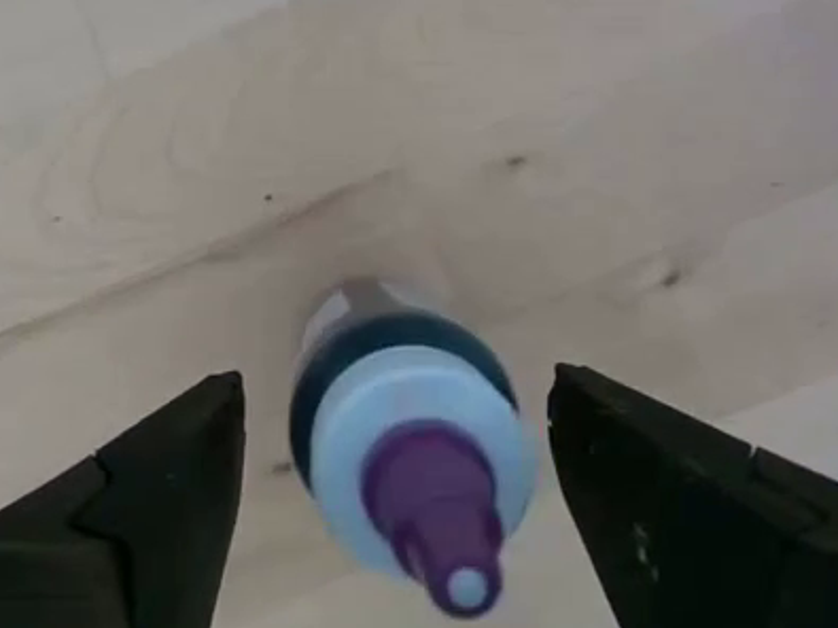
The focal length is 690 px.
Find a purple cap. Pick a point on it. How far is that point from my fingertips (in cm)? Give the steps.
Where the fingertips would meet: pixel (392, 385), depth ≈ 11.0 cm
Purple cap: pixel (429, 472), depth ≈ 7.6 cm
Ahead = object depth - fingertip depth = 7.6 - 11.0 = -3.4 cm
Right of the fingertips ≈ 0.1 cm
Down from the fingertips ≈ 0.4 cm
Straight-line distance = √(ahead² + right² + down²) = √((-3.4)² + 0.1² + 0.4²) = 3.4 cm
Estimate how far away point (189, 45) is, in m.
0.176
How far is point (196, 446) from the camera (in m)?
0.080
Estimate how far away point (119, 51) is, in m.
0.176
